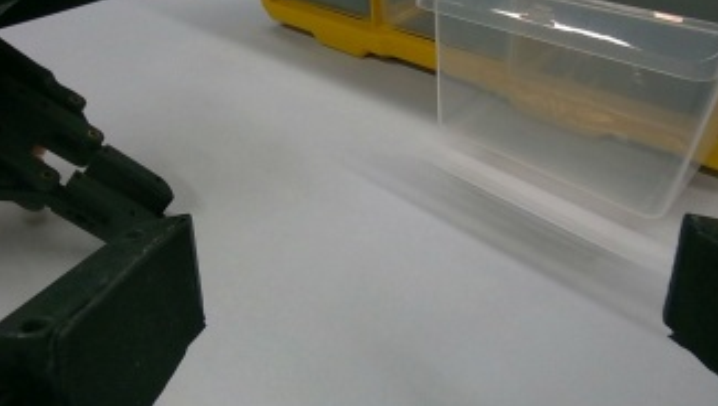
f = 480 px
When the spot at 370,230 and the spot at 610,334 are compared by camera distance, the farther is the spot at 370,230.
The spot at 365,190 sits 252 mm from the camera.
The direct distance between the spot at 453,137 and the spot at 716,195 works out to 135 mm.
